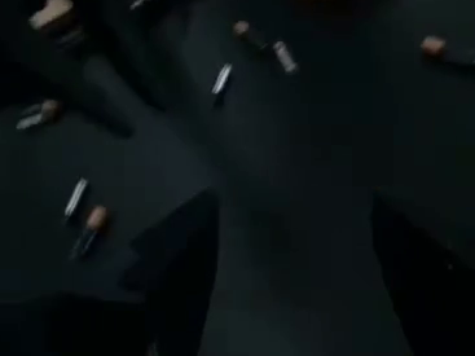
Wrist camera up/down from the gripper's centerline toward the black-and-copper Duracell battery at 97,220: Down.
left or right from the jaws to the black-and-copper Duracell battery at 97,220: Left.
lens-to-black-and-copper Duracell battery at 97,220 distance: 15.4 inches.
